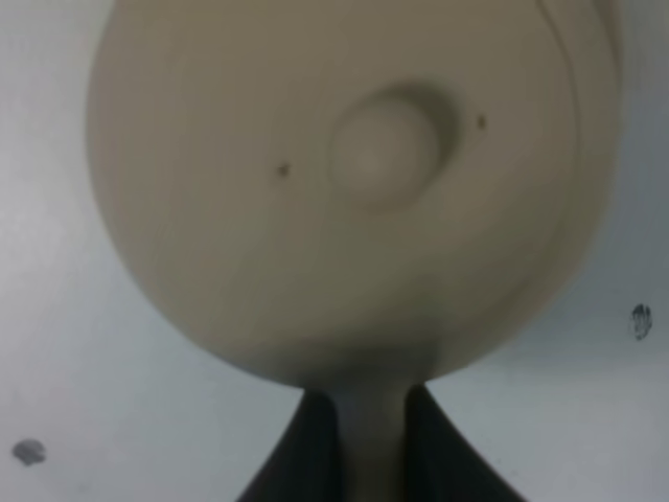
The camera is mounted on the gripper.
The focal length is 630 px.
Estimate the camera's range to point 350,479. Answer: 103 millimetres.
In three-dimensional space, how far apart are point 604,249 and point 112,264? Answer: 120 millimetres.
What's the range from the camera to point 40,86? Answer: 143 millimetres.
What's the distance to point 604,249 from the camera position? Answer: 159 millimetres.
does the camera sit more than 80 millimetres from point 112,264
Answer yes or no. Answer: Yes.
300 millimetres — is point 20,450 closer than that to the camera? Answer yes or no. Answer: Yes.
